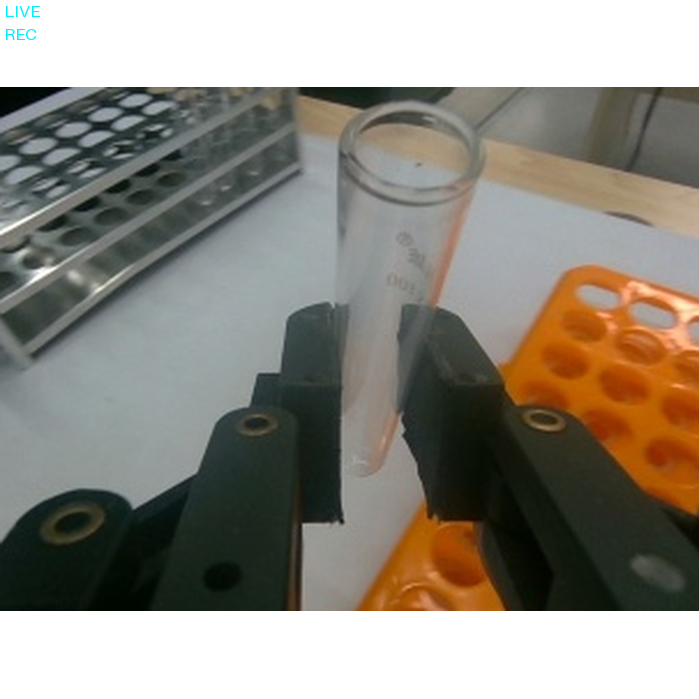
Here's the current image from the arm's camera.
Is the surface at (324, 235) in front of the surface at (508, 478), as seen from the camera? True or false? false
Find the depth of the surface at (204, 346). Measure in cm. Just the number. 27.4
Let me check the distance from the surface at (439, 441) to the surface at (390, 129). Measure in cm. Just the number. 4.7
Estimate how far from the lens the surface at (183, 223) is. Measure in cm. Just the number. 31.9
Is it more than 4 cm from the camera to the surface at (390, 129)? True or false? true
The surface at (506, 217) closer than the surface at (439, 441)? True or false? false
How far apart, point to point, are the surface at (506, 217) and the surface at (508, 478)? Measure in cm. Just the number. 30.4
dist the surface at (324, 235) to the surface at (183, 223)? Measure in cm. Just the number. 9.1
